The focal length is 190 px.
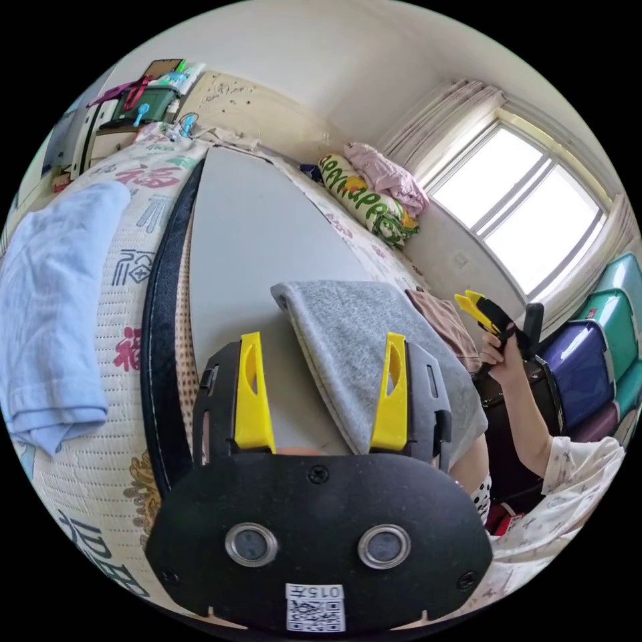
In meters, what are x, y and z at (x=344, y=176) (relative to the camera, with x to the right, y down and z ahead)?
(0.179, -1.305, 1.318)

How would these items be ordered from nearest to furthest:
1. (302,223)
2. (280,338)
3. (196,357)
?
1. (196,357)
2. (280,338)
3. (302,223)

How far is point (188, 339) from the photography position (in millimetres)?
178

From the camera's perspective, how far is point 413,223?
1.44m

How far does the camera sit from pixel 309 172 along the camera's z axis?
1.49 m

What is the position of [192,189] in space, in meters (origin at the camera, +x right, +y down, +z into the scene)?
(-0.340, -0.357, 0.335)

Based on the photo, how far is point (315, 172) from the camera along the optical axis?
1494mm

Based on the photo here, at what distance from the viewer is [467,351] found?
0.71 metres

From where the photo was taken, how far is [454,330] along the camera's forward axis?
0.74 metres

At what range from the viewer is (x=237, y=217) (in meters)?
0.36

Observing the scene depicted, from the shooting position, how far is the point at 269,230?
40.1 centimetres

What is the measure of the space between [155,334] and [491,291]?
1819 millimetres

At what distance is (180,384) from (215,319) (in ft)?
0.29

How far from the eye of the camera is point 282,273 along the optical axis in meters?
0.33

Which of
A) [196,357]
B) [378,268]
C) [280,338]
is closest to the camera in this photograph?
[196,357]

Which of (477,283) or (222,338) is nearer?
(222,338)

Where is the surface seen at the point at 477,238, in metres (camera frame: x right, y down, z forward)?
(1.301, -0.755, 1.169)

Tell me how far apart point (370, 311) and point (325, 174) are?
6.006ft

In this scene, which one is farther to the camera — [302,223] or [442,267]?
[442,267]

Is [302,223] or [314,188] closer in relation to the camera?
[302,223]

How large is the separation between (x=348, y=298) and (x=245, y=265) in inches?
7.10

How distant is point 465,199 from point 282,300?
2.27m

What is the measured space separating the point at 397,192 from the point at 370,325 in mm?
1424
